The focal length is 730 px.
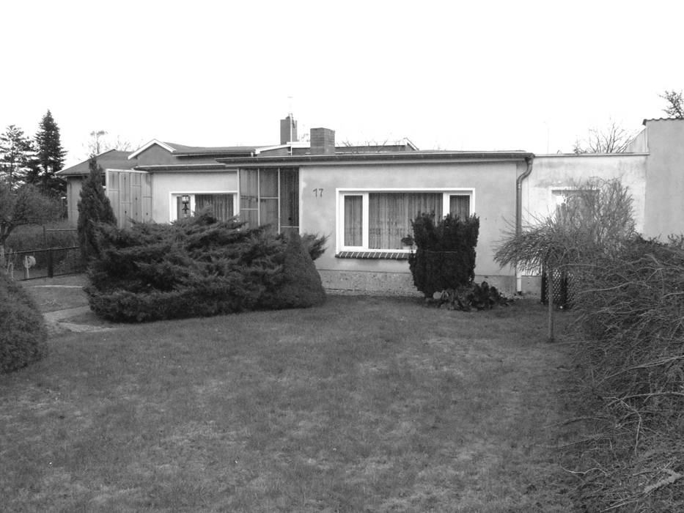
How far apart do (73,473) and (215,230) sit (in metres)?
8.30

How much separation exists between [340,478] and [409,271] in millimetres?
10901

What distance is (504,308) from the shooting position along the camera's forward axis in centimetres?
1410

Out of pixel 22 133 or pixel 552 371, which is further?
pixel 22 133

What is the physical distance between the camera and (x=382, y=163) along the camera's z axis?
16500 mm

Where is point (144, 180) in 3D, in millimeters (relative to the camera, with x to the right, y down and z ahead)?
(-5943, -2278, 22047)

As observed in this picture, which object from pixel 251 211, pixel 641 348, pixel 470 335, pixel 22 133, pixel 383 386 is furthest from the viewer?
pixel 22 133

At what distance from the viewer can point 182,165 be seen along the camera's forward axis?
19.6m

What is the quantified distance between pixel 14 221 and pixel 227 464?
21.8 meters

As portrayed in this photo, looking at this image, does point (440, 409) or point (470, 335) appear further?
point (470, 335)

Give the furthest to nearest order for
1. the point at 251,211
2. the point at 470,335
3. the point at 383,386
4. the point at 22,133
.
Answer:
the point at 22,133
the point at 251,211
the point at 470,335
the point at 383,386

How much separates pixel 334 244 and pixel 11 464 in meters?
11.6

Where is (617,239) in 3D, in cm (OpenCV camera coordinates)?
(385, -24, 1027)

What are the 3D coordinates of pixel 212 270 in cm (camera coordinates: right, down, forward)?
(-233, 24, 1318)

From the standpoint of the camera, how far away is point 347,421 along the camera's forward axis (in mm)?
7078

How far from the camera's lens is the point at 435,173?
16.2 meters

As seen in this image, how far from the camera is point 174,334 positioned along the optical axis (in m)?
11.2

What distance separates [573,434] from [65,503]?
4.17 metres

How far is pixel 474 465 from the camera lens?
5.91 metres

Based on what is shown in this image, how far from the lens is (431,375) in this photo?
8859 mm

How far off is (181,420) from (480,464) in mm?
2918

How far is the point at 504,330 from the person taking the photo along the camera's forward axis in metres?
11.9

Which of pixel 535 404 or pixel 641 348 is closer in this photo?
pixel 641 348
